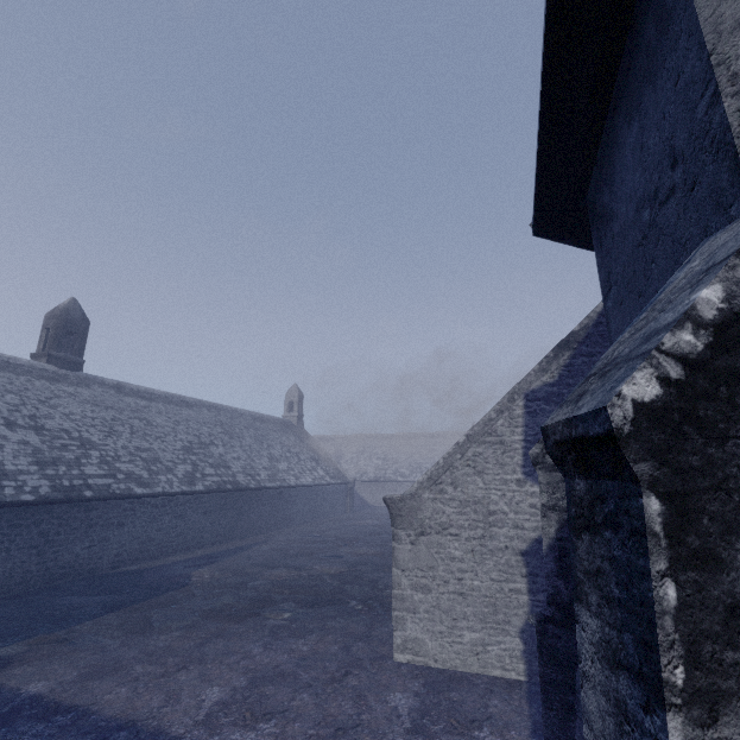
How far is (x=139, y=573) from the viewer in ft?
48.6

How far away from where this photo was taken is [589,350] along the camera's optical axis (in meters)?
8.34

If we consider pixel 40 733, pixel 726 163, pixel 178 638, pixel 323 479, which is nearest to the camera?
pixel 726 163

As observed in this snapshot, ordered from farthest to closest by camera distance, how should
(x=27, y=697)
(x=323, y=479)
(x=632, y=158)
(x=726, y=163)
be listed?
(x=323, y=479)
(x=27, y=697)
(x=632, y=158)
(x=726, y=163)

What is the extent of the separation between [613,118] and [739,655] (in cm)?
438

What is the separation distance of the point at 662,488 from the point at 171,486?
67.7ft

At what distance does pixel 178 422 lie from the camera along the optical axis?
949 inches

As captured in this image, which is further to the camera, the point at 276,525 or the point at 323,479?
the point at 323,479

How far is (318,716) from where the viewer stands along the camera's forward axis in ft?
20.1

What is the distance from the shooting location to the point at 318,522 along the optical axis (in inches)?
1183

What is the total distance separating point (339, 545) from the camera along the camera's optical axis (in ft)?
66.9

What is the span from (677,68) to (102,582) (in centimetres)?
1860

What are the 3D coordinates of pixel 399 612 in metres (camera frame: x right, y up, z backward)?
(0.64, -5.22, -8.14)

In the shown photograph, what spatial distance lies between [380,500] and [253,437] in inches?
828

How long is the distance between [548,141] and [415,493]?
7.01m

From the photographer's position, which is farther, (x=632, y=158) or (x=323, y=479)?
(x=323, y=479)

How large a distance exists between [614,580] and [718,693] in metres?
0.37

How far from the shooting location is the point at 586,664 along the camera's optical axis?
1642mm

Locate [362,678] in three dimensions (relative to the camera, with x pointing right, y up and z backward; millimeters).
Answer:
(-140, -5945, -7269)

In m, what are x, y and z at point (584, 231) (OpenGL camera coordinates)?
(3.15, 2.03, -5.58)

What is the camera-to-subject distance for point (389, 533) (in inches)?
960

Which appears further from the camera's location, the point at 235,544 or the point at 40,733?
the point at 235,544

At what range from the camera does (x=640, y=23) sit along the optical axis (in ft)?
9.55
